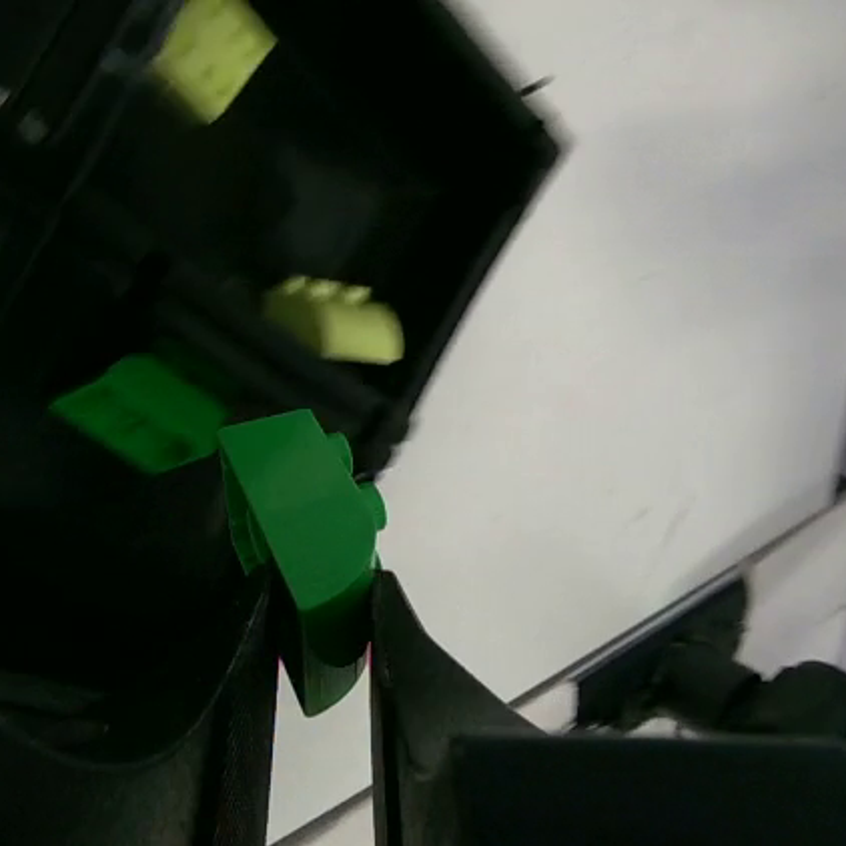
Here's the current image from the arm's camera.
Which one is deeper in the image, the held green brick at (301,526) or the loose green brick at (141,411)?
The loose green brick

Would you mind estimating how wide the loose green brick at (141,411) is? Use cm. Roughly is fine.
4cm

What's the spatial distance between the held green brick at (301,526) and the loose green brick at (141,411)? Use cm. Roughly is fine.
14cm

